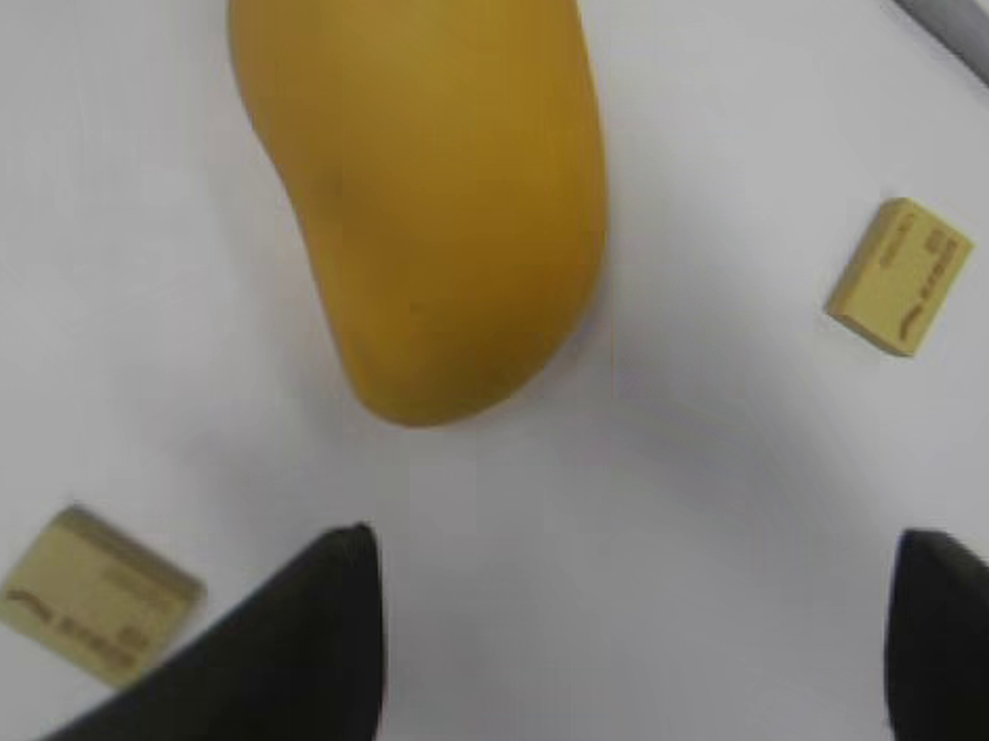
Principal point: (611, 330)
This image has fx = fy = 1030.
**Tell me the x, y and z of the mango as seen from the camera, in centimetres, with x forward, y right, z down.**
(17.0, -3.3, -4.6)

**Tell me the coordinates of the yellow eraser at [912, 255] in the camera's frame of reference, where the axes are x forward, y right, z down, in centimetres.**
(23.8, 6.9, -1.7)

